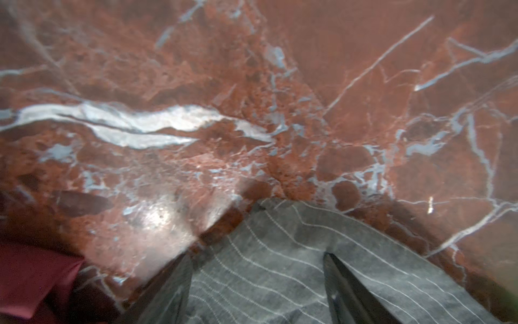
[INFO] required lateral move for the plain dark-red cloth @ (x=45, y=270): Left.
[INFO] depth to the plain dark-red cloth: 9.0 cm.
